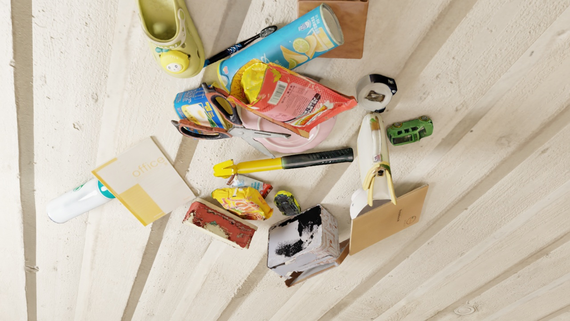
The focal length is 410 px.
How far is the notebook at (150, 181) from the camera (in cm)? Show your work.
Edge pixels: (120, 153), (166, 214)
Actual span ≈ 17.3 cm
Span in the image = √((166 - 120)² + (214 - 153)²) = 76 px
Depth = focal length · actual span / span in the image = 410 · 17.3 / 76 = 93.3 cm
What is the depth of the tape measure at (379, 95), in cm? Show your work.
Edge pixels: (355, 90), (397, 90)
Actual span ≈ 7.6 cm
Span in the image = 397 - 355 = 42 px
Depth = focal length · actual span / span in the image = 410 · 7.6 / 42 = 74.2 cm
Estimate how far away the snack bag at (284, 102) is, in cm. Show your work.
Edge pixels: (236, 72), (337, 115)
Actual span ≈ 18.5 cm
Span in the image = √((337 - 236)² + (115 - 72)²) = 110 px
Depth = focal length · actual span / span in the image = 410 · 18.5 / 110 = 69.0 cm
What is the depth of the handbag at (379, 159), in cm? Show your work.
Edge pixels: (367, 113), (380, 200)
Actual span ≈ 16.4 cm
Span in the image = √((380 - 367)² + (200 - 113)²) = 88 px
Depth = focal length · actual span / span in the image = 410 · 16.4 / 88 = 76.4 cm
